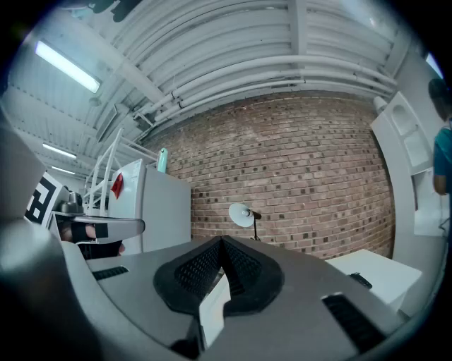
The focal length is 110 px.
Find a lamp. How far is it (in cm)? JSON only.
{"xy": [242, 216], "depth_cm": 57.8}
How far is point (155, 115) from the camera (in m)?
1.218
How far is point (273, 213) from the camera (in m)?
0.779
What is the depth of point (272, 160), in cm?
86.4
